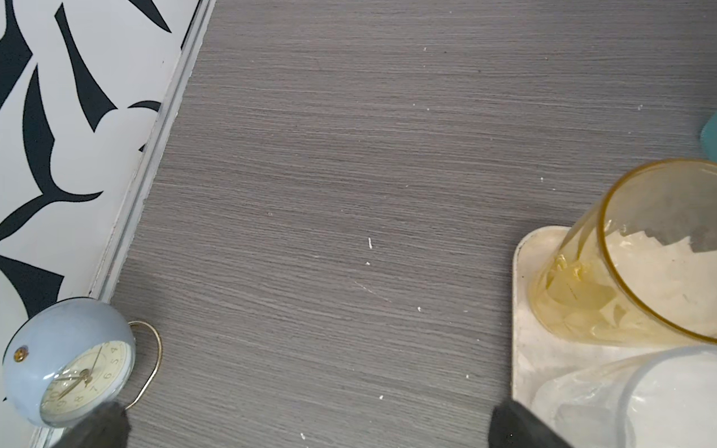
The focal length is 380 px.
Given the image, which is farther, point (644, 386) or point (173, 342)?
point (173, 342)

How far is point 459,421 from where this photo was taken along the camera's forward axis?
303mm

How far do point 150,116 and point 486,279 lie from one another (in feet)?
1.39

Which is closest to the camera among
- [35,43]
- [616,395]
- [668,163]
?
[616,395]

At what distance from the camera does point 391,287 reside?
0.34 meters

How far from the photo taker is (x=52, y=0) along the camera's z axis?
0.30 meters

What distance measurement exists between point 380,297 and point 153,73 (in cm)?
38.3

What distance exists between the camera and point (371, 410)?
0.31 m

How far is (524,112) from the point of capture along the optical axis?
0.39m

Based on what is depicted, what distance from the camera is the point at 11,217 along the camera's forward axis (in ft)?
0.95

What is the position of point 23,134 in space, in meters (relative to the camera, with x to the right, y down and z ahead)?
(-0.295, -0.074, 0.291)

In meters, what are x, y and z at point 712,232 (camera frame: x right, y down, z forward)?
(0.181, 0.004, 0.229)

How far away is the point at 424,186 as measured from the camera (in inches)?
14.47

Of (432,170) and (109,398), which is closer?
(109,398)

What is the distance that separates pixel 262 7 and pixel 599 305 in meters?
0.45

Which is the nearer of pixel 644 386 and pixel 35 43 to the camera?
pixel 644 386

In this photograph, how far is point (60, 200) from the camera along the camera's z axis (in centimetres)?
33.8

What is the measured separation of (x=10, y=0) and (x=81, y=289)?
0.27 meters

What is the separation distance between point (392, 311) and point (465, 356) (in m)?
0.06

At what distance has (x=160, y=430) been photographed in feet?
0.99

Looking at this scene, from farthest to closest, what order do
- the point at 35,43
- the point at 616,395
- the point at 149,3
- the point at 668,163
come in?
1. the point at 149,3
2. the point at 35,43
3. the point at 668,163
4. the point at 616,395

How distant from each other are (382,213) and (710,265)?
209 mm

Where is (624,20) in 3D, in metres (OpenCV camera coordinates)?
(0.260, -0.192, 0.419)
